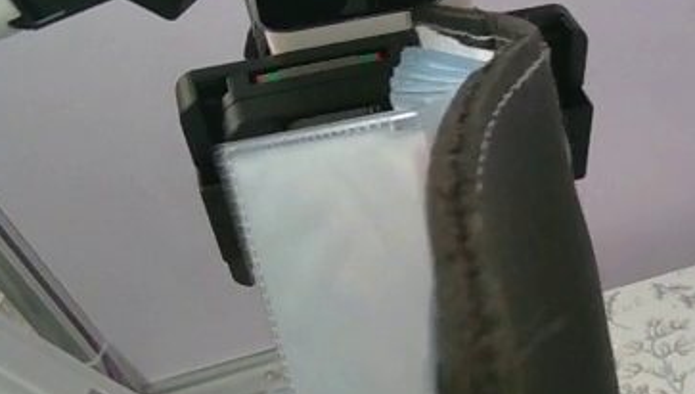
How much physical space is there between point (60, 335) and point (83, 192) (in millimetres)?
149

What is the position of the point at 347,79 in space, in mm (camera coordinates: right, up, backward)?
(1, 26, -193)

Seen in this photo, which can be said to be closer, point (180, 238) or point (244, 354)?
point (180, 238)

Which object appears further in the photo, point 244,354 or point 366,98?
point 244,354

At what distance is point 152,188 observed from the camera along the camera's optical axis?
724 millimetres

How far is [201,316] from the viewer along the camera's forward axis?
789 millimetres

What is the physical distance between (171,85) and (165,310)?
0.742ft

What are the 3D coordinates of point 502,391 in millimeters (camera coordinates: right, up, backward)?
(14, -17, -70)

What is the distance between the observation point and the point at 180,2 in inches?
10.37

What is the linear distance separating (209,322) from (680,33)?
0.487 m

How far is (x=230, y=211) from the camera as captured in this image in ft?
0.674

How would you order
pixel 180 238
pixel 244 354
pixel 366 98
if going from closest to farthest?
pixel 366 98 → pixel 180 238 → pixel 244 354

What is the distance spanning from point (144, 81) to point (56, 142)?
3.90 inches

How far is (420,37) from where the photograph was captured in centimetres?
19.9

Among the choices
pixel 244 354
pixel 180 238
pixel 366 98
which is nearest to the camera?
pixel 366 98

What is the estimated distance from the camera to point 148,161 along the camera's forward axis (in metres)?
0.712

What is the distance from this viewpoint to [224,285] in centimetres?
76.8

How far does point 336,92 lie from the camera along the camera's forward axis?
19.0 centimetres

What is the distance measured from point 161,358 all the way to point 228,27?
0.347m

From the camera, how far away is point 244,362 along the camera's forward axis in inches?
31.49

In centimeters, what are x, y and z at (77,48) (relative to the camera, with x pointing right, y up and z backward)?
(-19.8, 10.9, -67.1)

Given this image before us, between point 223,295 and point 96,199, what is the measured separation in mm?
134
